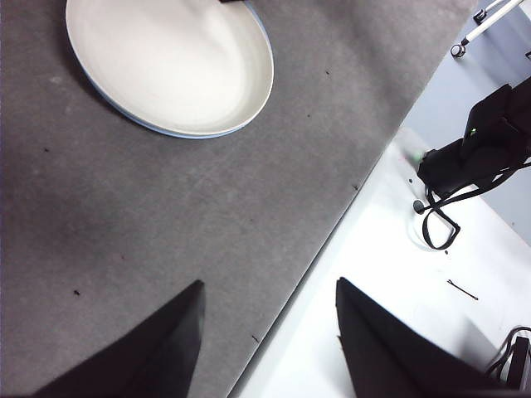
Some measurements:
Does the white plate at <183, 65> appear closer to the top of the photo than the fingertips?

yes

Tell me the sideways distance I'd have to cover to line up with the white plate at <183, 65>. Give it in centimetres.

left by 9.5 centimetres

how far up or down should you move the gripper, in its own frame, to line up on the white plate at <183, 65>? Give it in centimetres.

up by 6.3 centimetres

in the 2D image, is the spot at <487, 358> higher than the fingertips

no

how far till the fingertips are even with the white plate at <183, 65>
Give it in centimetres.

32.3 centimetres

